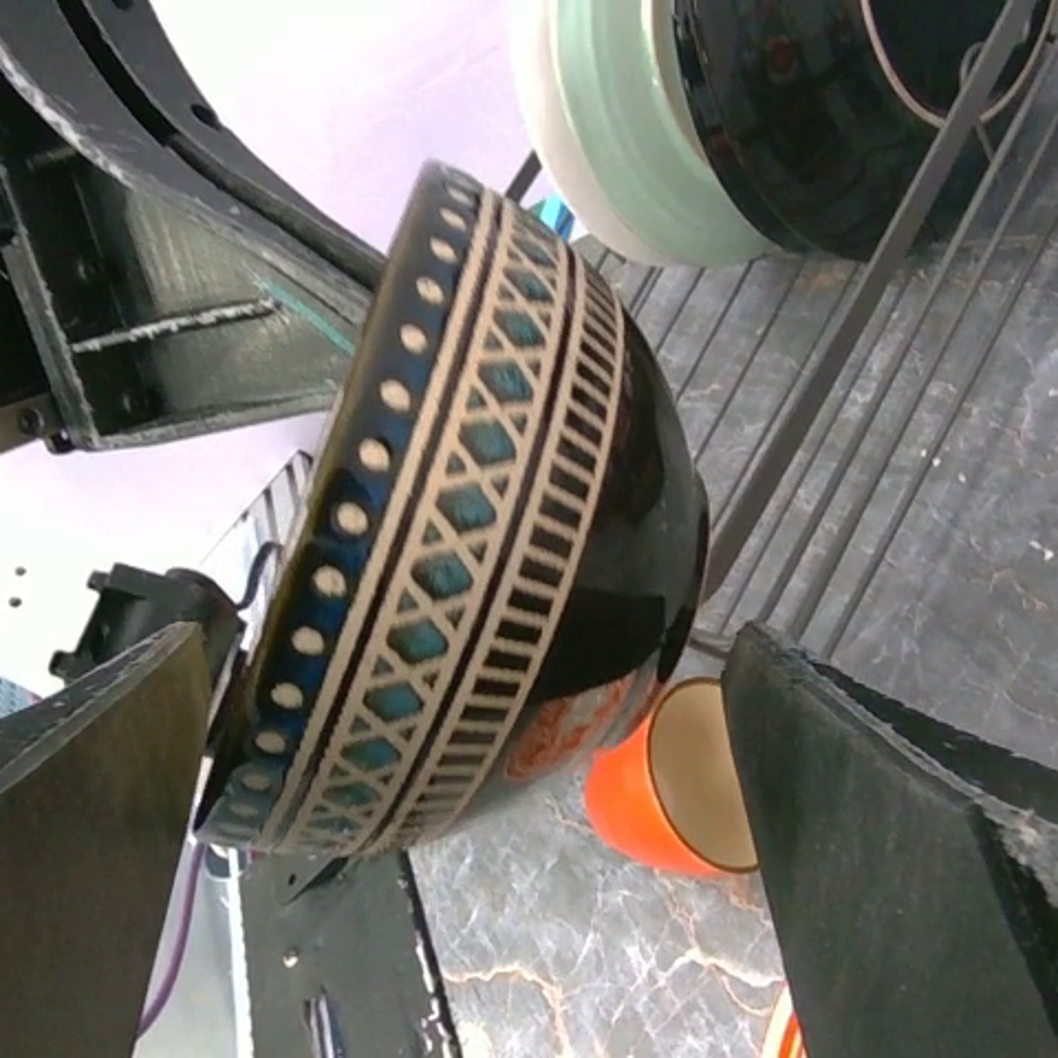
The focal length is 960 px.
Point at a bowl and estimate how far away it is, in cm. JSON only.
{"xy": [477, 627], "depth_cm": 11.3}
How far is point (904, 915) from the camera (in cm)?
8.7
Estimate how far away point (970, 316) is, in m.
0.382
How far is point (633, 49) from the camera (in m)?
0.368
